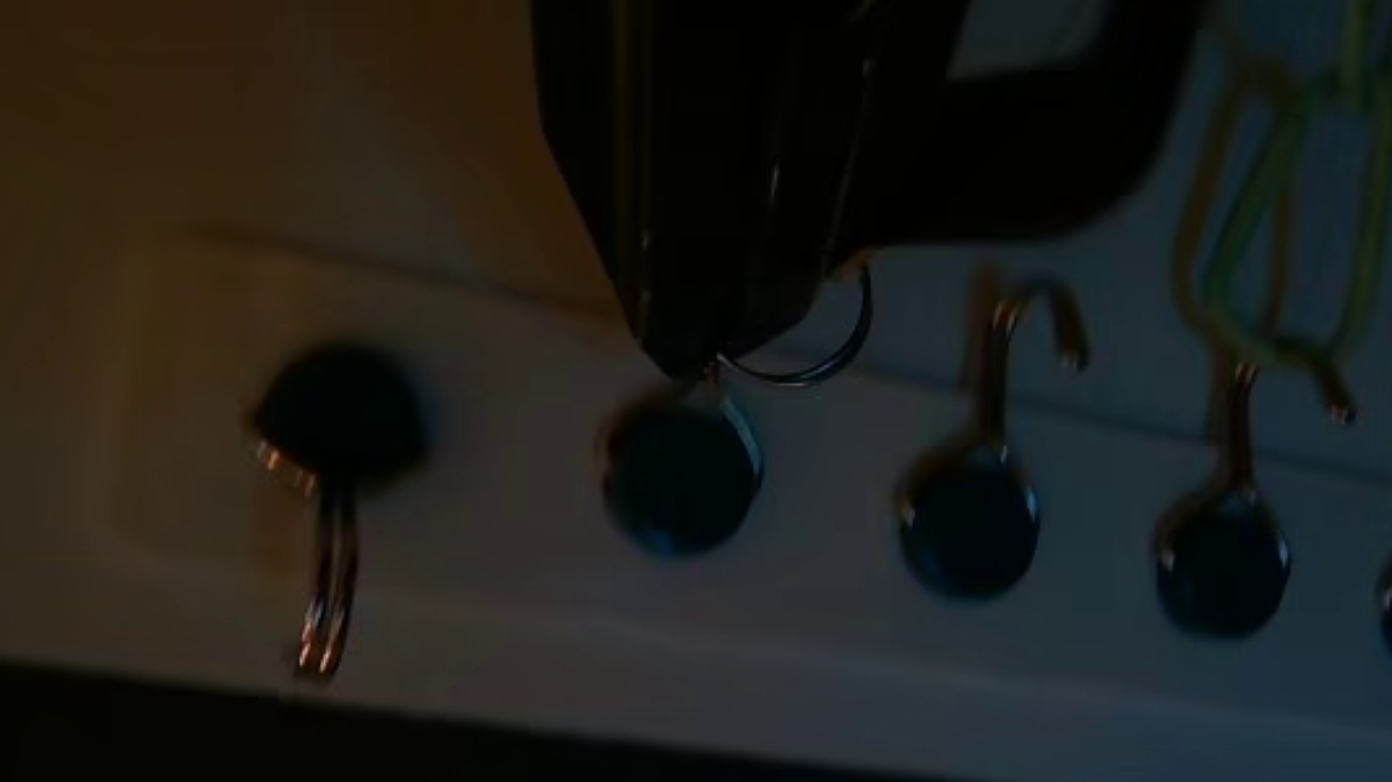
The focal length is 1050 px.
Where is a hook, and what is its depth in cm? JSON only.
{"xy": [681, 465], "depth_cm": 14.6}
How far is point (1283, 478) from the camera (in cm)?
16.7
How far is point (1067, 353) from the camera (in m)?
0.15
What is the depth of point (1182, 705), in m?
0.17
